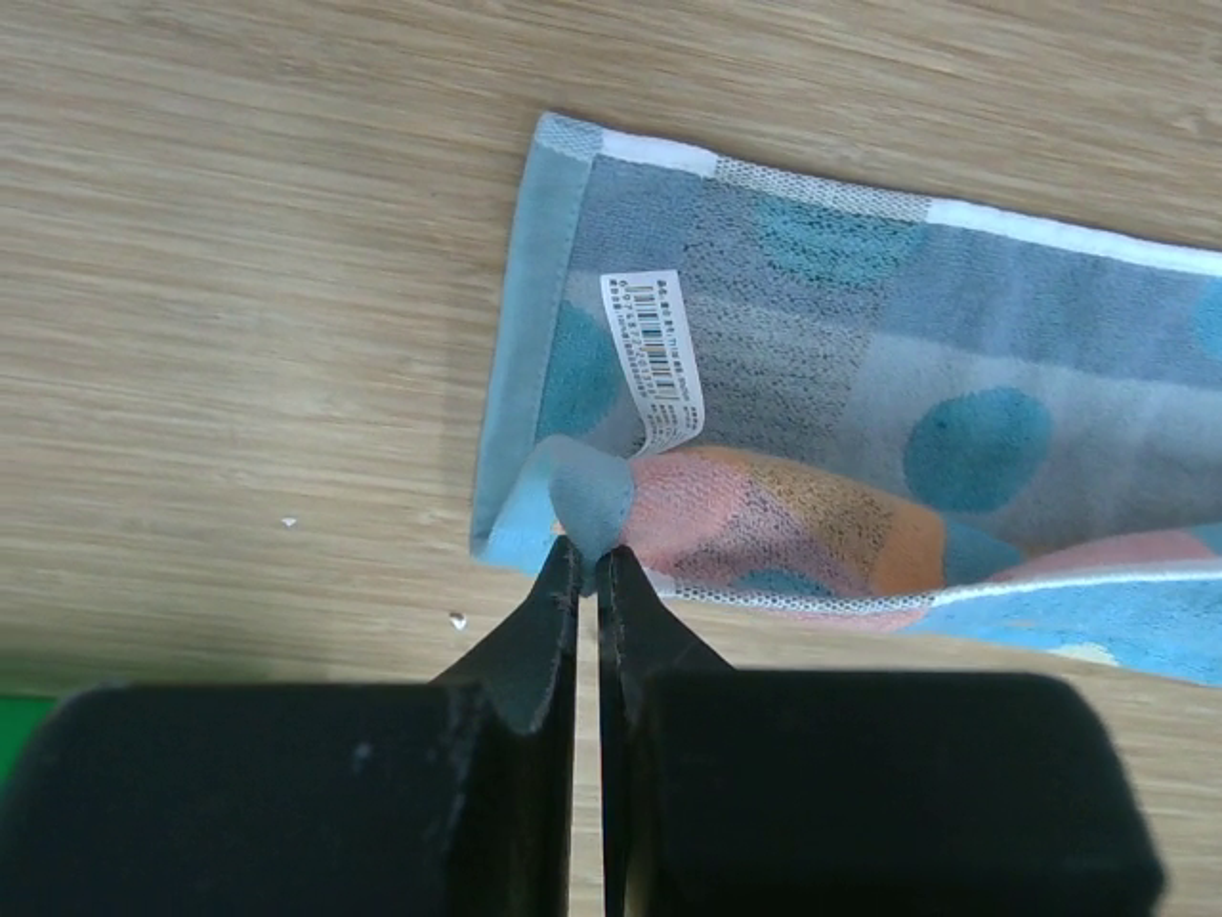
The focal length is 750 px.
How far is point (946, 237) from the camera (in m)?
0.197
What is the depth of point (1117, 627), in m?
0.250
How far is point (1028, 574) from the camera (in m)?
0.229
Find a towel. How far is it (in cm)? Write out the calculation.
Pixel: (850, 405)
Edge pixels: (836, 624), (913, 195)
Span in pixels = √((913 − 836)² + (624 − 195)²) = 436 px
Physical span ≈ 11.8 cm
Depth = focal length × physical span ÷ span in pixels = 750 × 11.8 ÷ 436 = 20.3 cm
